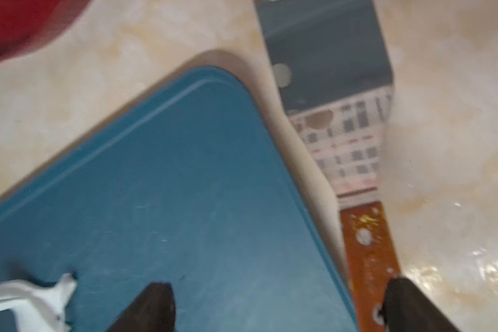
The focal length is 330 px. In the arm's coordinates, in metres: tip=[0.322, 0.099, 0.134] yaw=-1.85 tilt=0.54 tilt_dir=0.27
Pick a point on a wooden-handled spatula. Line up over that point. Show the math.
Wooden-handled spatula: at (365, 247)
Going straight down, the gripper lands at: (333, 204)
Gap right in the picture ≈ 0.022 m
Gap up in the picture ≈ -0.005 m
Picture right, in the arm's axes = (cos(yaw), sin(yaw)) = (cos(-1.85), sin(-1.85)) = (-0.276, -0.961)
Picture up, in the arm's axes = (-sin(yaw), cos(yaw)) = (0.961, -0.276)
Move = gap right × picture right + gap up × picture up = 0.022 × (-0.276, -0.961) + (-0.005) × (0.961, -0.276) = (-0.011, -0.020) m
Target = tip + move = (0.322, 0.099) + (-0.011, -0.020) = (0.311, 0.079) m
Distance to move = √((-0.011)² + (-0.020)²) = 0.023 m
Lined up before the move (within 0.02 m)? 0.023 ≥ 0.02, so no
